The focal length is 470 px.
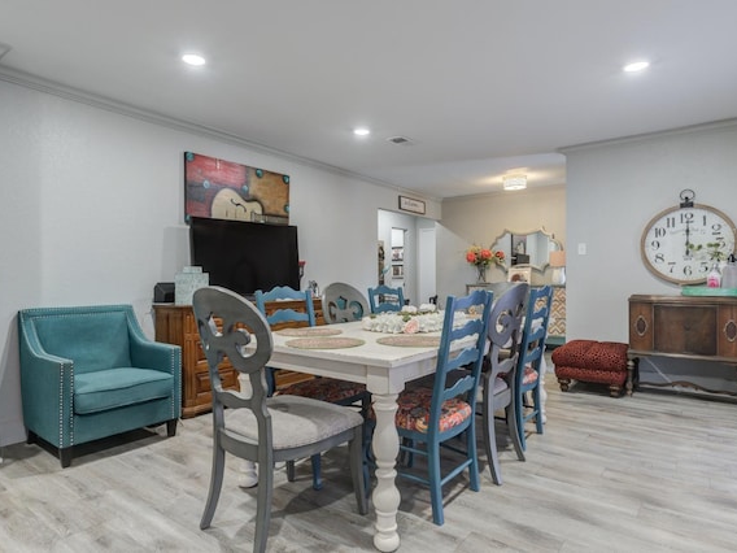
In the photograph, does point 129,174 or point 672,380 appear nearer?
point 129,174

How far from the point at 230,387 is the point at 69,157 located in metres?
2.07

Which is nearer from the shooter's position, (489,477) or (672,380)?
(489,477)

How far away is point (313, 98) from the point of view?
11.4 feet

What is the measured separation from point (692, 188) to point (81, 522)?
5.16 meters

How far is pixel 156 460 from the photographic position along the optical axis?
2754mm

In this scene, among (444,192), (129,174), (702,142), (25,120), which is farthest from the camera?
(444,192)

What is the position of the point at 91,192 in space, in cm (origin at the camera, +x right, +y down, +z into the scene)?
(-201, -61, 338)

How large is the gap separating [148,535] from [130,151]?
282 centimetres

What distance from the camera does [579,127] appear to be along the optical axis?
4.21 metres

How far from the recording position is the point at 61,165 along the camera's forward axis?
3.23m

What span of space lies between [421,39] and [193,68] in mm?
1438

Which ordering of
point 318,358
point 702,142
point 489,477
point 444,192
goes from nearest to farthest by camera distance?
point 318,358 < point 489,477 < point 702,142 < point 444,192

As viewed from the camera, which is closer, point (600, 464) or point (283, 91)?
point (600, 464)

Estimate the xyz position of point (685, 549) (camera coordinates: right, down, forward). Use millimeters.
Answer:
(1228, 1058, 1845)

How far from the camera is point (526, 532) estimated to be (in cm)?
196

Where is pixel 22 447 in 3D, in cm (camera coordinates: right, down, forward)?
(-220, 108, 295)

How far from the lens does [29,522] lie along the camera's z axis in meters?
2.03

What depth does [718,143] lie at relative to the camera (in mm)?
4226

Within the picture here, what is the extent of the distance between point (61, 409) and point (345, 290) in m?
1.90

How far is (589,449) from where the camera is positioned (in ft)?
9.54

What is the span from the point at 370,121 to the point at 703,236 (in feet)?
10.4

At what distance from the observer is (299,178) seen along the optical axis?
520 cm
